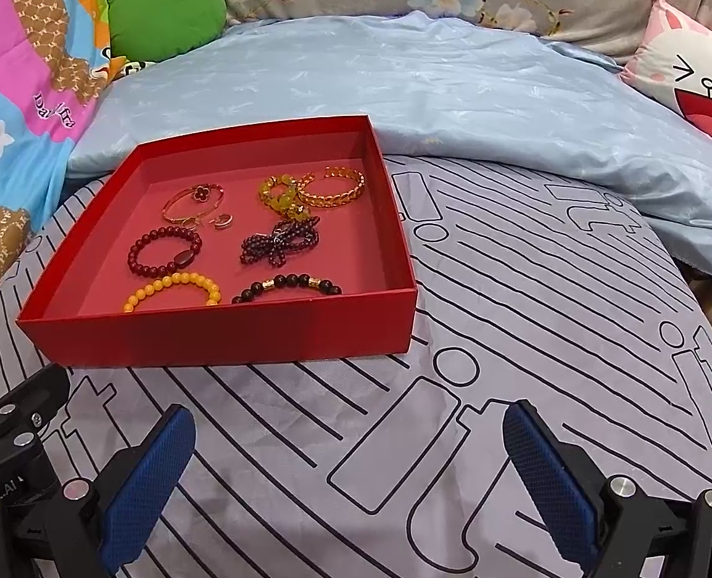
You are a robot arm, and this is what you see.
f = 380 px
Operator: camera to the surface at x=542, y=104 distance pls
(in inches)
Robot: From the viewpoint of this photo, the surface at x=542, y=104 is 17.6 in away.
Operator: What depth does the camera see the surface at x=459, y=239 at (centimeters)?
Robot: In camera coordinates, the surface at x=459, y=239 has a depth of 28.0 cm.
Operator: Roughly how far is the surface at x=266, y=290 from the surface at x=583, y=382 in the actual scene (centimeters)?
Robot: The distance separating the surface at x=266, y=290 and the surface at x=583, y=382 is roughly 20.6 cm.
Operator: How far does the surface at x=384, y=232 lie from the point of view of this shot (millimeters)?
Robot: From the lens, the surface at x=384, y=232 is about 263 mm away.
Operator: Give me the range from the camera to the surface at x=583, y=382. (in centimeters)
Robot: The camera sees the surface at x=583, y=382 at a depth of 19.2 cm.
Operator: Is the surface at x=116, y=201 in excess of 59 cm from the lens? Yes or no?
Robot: No.
